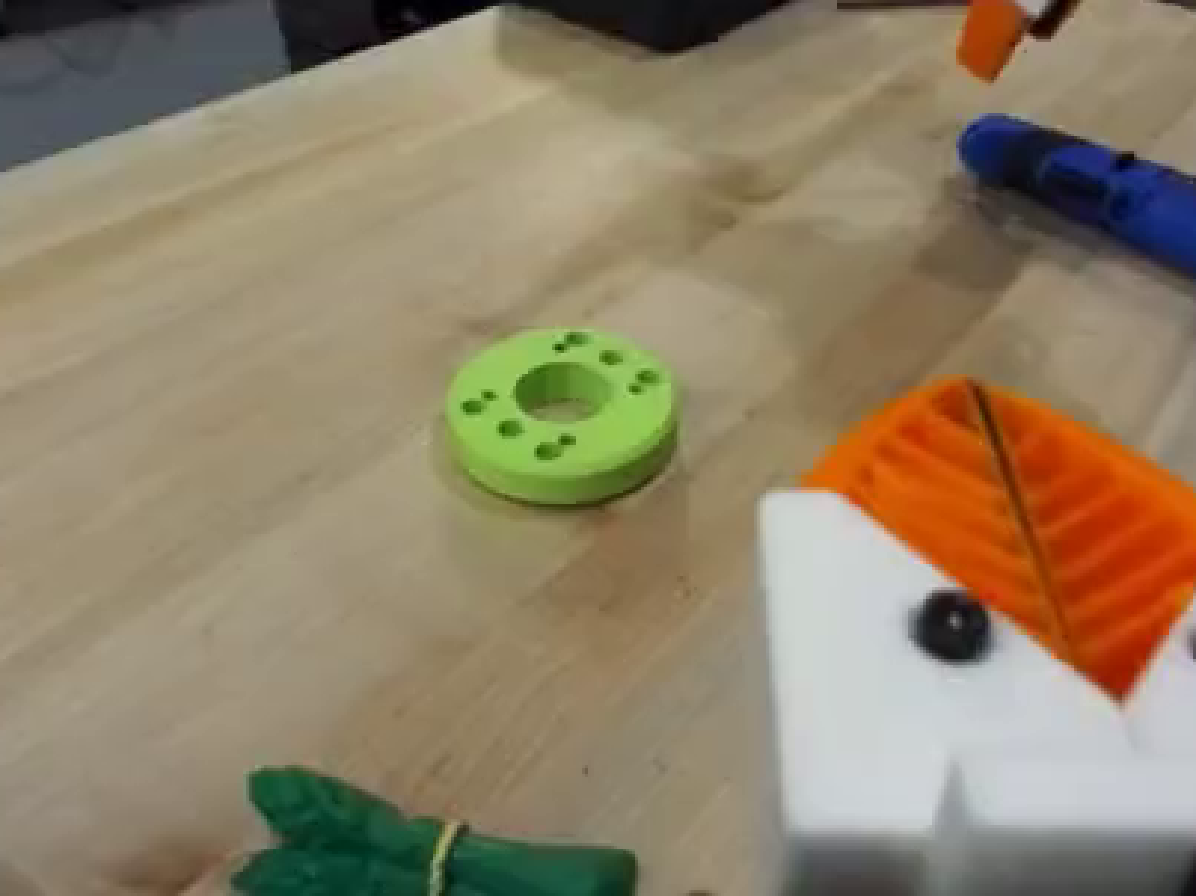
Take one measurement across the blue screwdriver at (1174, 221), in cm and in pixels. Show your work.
Physical size ≈ 4.3 cm
Edges: (1162, 259), (1189, 177)
Size in pixels = √((1189 − 1162)² + (259 − 177)²) = 86 px
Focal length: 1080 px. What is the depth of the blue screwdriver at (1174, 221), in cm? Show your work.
Distance = focal length × physical size ÷ size in pixels = 1080 × 4.3 ÷ 86 = 54.0 cm
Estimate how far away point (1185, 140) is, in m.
0.69
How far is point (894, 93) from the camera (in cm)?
71.6
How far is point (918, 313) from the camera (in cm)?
51.4
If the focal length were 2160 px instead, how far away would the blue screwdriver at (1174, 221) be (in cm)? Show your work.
Distance = focal length × physical size ÷ size in pixels = 2160 × 4.3 ÷ 86 = 108.0 cm
